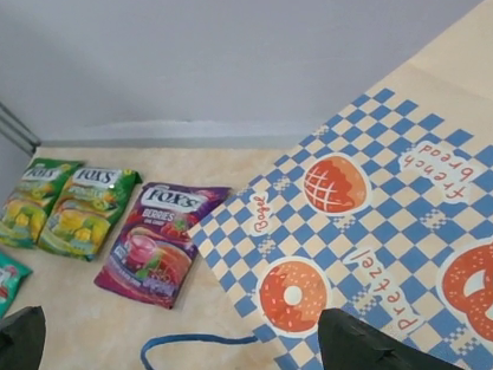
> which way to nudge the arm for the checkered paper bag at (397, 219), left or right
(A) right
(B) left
(A) right
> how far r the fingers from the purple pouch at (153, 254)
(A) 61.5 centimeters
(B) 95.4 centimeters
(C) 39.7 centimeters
(C) 39.7 centimeters
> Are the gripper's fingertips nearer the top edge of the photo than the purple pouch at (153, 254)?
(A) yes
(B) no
(B) no
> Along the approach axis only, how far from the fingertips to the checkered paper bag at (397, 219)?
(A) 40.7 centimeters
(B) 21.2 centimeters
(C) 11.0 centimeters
(C) 11.0 centimeters
